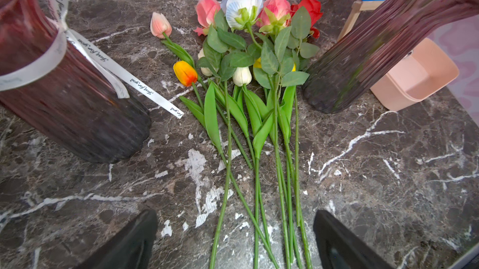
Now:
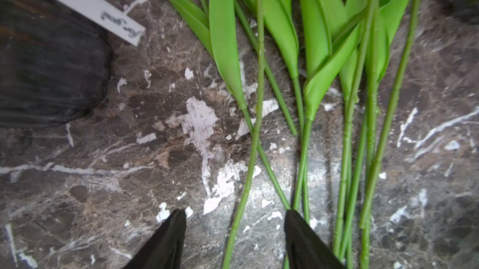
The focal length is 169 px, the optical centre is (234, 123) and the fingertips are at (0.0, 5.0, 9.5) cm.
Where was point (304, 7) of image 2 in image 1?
[247, 106]
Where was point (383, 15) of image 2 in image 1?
[283, 110]
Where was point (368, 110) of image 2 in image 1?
[286, 152]
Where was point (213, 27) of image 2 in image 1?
[205, 113]
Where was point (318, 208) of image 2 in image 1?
[271, 217]
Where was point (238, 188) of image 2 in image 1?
[219, 206]
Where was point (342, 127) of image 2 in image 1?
[276, 163]
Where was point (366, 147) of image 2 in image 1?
[290, 173]
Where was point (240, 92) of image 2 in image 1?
[219, 144]
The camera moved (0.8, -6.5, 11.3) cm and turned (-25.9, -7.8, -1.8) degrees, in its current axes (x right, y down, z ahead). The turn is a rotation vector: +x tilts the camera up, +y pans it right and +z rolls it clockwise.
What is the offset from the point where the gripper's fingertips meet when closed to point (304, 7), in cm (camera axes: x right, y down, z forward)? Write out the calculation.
In image 1: (247, 106)
Lens distortion: small
Without the rotation = (247, 106) rotated by (25.9, 7.8, 1.8) degrees = (277, 18)
Disparity in x = 277 - 304 = -27 px
Pixels from centre = 277 - 234 = 43 px
Depth = (focal length × move right - pixels from centre × move ahead) / disparity = (169 × 0.8 - 43 × 11.3) / (-27) = (135.2 - 485.9) / (-27) = -350.7 / (-27) = 13.0 cm
Right of the camera ≈ 5.4 cm
Down from the camera ≈ -8.4 cm
Offset = (right, down, depth) - fingertips = (5.4, -8.4, 13.0) - (0.0, 5.0, 9.5) = (5.4, -13.4, 3.5) cm
Is that point where the fingertips would close? no
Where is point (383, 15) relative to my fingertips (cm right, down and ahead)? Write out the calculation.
In image 1: (283, 110)
Lens distortion: small
Without the rotation = (283, 110) rotated by (25.9, 7.8, 1.8) degrees = (322, 23)
Disparity in x = 322 - 383 = -61 px
Pixels from centre = 322 - 234 = 88 px
Depth = (focal length × move right - pixels from centre × move ahead) / disparity = (169 × 0.8 - 88 × 11.3) / (-61) = (135.2 - 994.4) / (-61) = -859.2 / (-61) = 14.1 cm
Right of the camera ≈ 12.5 cm
Down from the camera ≈ -8.4 cm
Offset = (right, down, depth) - fingertips = (12.5, -8.4, 14.1) - (0.0, 5.0, 9.5) = (12.5, -13.4, 4.6) cm
Is that point where the fingertips would close? no
